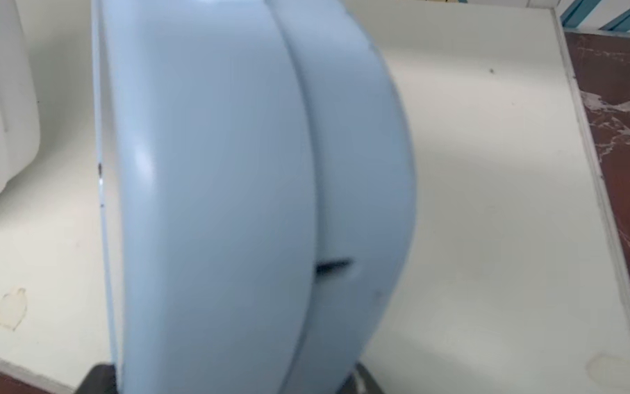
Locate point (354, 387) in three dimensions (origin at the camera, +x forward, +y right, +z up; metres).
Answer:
(0.093, 0.006, -0.031)

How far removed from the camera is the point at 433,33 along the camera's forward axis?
21.7 centimetres

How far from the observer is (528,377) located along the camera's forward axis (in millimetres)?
131

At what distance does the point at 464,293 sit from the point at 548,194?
4.6cm

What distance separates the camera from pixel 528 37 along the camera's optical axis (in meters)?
0.214

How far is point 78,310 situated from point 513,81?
0.175m

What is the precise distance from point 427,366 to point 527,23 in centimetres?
15.7

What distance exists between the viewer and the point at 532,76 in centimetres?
19.9

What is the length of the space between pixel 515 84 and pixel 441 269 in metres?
0.088

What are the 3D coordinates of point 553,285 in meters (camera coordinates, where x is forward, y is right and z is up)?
(0.146, 0.061, -0.020)

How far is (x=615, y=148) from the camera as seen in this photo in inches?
16.07

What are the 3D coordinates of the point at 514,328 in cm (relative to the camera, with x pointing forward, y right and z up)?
(13.9, 4.8, -3.0)

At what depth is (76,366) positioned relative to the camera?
124 millimetres

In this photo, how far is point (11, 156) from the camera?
13.3 centimetres

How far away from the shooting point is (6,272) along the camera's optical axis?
0.452 feet

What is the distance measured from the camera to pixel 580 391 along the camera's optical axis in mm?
131

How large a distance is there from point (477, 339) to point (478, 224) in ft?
0.113
